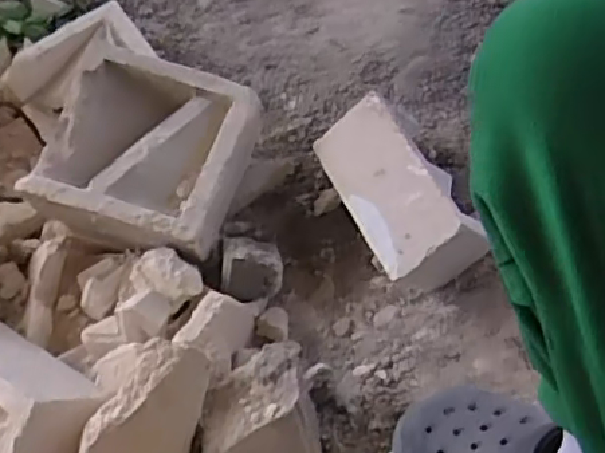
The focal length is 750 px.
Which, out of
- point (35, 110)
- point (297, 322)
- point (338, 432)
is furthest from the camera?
point (35, 110)

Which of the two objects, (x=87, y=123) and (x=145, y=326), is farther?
(x=87, y=123)

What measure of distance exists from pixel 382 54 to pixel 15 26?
50.6 cm

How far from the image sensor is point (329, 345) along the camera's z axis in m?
0.834

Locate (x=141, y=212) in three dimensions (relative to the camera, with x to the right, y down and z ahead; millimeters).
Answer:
(-164, -16, 808)

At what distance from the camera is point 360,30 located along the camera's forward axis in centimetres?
100.7

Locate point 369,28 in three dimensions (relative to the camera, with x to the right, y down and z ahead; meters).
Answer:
(0.094, -0.272, 1.007)

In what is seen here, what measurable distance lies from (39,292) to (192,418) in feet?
0.833

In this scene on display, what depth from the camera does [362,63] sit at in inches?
38.41

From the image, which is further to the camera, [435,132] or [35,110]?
[35,110]

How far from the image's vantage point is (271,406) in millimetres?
707

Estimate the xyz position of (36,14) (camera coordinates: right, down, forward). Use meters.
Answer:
(-0.382, -0.313, 1.141)

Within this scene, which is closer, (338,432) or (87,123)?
(338,432)

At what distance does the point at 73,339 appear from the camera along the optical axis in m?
0.880

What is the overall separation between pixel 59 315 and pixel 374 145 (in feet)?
1.310

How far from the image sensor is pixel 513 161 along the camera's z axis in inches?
15.16

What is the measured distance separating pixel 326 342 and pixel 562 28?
1.773 ft

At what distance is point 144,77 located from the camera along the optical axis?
86.0 centimetres

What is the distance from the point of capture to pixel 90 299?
0.842 meters

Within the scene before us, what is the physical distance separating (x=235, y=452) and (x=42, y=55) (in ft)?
1.894

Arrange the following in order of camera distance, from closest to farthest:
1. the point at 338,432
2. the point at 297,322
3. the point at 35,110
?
1. the point at 338,432
2. the point at 297,322
3. the point at 35,110

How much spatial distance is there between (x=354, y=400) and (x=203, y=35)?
56.5cm

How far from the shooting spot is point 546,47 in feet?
1.159
